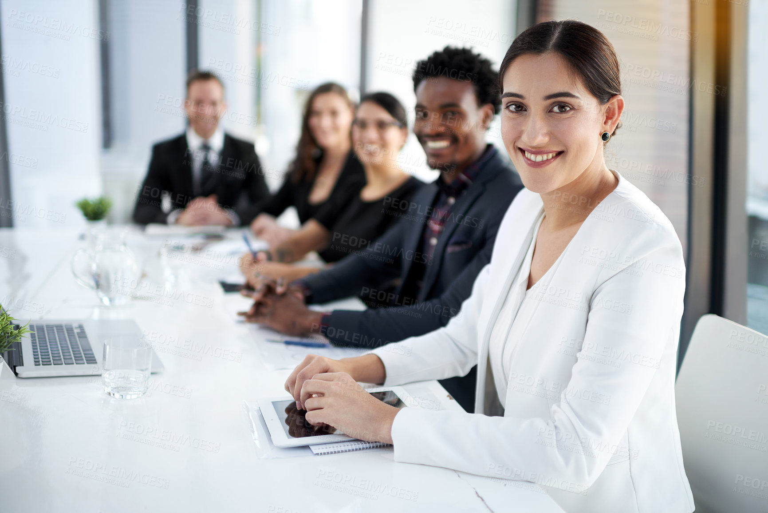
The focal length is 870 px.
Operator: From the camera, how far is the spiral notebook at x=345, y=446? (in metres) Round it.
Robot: Approx. 1.19 metres
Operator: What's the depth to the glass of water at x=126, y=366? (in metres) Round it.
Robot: Approx. 1.32 metres
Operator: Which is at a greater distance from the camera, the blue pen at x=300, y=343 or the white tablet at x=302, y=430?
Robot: The blue pen
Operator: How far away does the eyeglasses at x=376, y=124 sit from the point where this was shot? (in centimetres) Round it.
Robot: Approx. 247 centimetres
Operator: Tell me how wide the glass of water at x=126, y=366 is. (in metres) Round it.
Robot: Approx. 0.07 metres
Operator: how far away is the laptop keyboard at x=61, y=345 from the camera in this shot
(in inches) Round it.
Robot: Approx. 58 inches
